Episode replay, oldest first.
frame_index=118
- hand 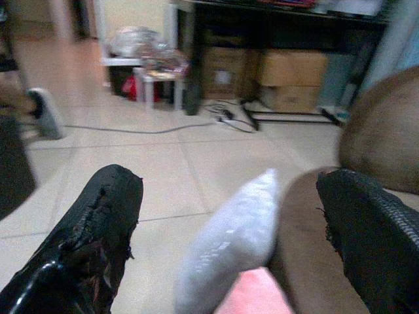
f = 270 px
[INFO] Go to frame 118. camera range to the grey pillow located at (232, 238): 19.9 in.
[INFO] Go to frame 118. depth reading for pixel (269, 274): 17.9 in.
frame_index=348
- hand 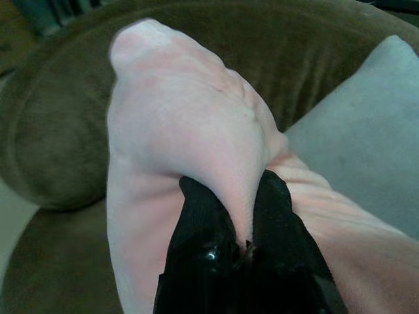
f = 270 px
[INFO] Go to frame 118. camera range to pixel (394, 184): 24.7 in.
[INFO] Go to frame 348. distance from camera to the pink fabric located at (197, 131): 3.1 in.
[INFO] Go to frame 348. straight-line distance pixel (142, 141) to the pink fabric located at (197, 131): 1.3 in.
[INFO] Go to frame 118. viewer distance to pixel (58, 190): 41.8 in.
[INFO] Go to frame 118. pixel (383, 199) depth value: 2.8 in.
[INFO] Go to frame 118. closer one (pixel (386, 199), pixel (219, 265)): Pixel (386, 199).
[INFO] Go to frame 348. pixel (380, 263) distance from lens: 3.2 in.
